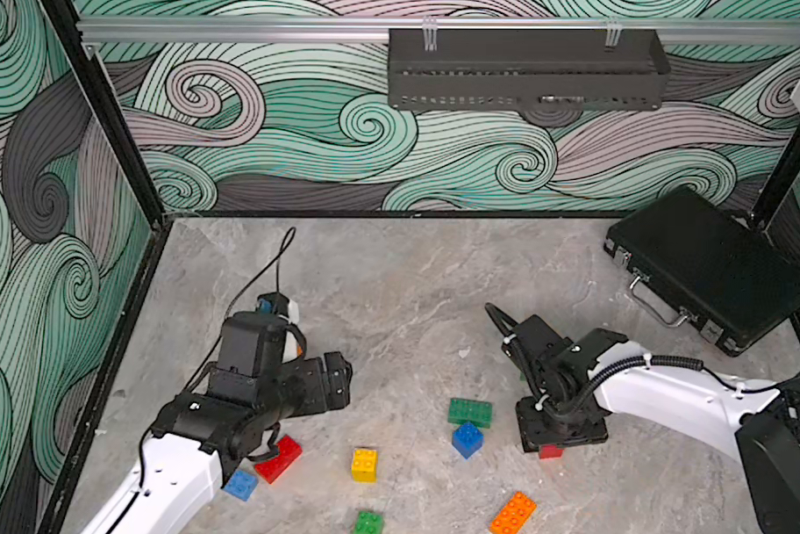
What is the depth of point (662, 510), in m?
0.874
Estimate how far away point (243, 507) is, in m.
0.877
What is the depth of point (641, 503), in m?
0.881
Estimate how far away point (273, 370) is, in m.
0.648
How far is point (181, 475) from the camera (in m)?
0.520
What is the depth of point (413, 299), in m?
1.115
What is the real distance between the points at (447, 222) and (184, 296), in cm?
49.8
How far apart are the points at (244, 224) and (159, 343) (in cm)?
29.0
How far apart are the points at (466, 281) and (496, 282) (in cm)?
5.3
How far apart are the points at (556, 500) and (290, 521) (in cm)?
36.6
